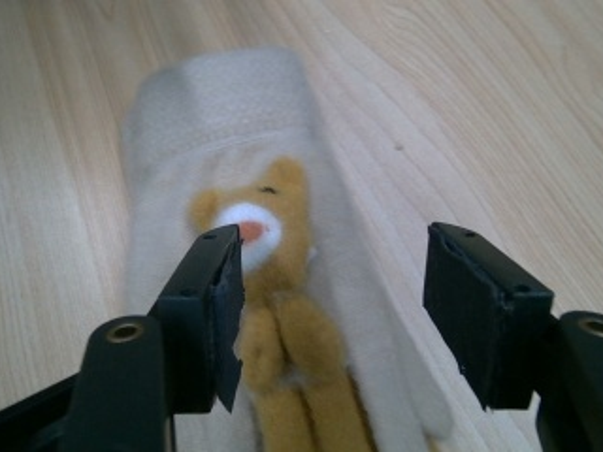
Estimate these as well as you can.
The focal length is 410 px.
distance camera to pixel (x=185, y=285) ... 72 millimeters.
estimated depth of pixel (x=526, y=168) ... 204 millimeters.
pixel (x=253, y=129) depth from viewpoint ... 154 millimeters.
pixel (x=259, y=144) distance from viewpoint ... 151 millimeters.
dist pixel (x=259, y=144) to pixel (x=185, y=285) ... 90 millimeters.
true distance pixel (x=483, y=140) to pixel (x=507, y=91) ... 37 millimeters.
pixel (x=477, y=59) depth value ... 226 millimeters.
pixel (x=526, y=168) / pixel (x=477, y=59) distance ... 69 millimeters.
